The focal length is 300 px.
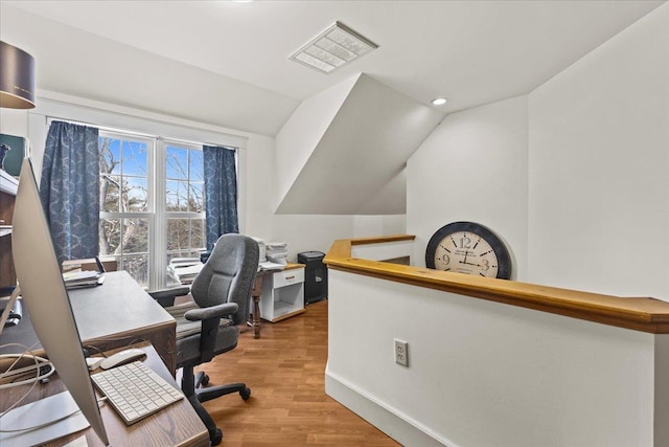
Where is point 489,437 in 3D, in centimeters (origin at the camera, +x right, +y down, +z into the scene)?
(66, 90, 126)

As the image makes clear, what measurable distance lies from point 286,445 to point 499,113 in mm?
3205

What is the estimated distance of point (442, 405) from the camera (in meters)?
1.41

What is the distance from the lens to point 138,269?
113 inches

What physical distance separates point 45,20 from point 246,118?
1624 millimetres

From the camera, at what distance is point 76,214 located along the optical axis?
2461mm

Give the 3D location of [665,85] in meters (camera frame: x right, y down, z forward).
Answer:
(1.76, -0.74, 1.58)

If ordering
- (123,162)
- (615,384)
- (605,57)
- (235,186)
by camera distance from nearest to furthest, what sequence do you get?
(615,384)
(605,57)
(123,162)
(235,186)

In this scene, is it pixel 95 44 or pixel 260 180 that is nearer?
pixel 95 44

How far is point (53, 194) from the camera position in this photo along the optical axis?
2.34 m

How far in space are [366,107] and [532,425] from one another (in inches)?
98.3

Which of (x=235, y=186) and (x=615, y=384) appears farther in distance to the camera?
(x=235, y=186)

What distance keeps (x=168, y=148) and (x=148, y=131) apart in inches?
10.4

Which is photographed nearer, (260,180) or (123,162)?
(123,162)

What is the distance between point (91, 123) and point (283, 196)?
72.4 inches

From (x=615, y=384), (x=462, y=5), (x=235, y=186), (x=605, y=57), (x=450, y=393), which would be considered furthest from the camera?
(x=235, y=186)

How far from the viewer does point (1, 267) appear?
5.62 ft

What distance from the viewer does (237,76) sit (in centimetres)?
249

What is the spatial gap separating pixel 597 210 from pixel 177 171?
3.66 meters

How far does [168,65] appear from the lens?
2350mm

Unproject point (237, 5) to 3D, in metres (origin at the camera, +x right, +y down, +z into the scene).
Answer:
(-0.53, -1.19, 1.63)

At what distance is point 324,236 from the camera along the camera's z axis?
14.4ft

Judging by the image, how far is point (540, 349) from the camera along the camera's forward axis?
111cm
